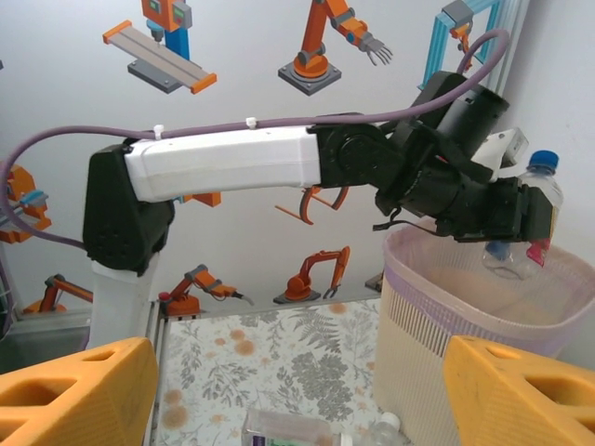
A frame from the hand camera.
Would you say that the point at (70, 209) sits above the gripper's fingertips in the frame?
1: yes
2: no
1: yes
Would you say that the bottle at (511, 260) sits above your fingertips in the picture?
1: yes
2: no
1: yes
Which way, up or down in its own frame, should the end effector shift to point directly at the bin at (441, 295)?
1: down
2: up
1: down
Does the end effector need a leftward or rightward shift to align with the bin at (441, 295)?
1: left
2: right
2: right
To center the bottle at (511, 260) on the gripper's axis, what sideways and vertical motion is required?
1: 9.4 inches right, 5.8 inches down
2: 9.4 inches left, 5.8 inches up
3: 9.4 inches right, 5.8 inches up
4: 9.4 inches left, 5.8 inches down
1: 9.4 inches right, 5.8 inches down
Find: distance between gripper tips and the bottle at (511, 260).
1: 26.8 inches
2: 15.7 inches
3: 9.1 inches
2: 15.7 inches
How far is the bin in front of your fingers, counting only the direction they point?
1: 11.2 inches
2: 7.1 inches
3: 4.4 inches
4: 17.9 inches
1: 11.2 inches
